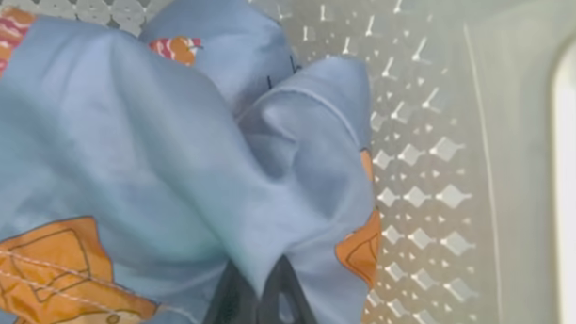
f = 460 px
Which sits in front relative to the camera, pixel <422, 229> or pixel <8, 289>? Pixel <8, 289>.
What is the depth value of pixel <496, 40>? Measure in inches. 3.9 inches.
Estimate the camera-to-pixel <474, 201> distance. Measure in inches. 4.4 inches.
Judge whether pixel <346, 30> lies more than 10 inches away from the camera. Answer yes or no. No.
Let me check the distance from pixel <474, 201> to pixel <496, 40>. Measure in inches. 1.4 inches.
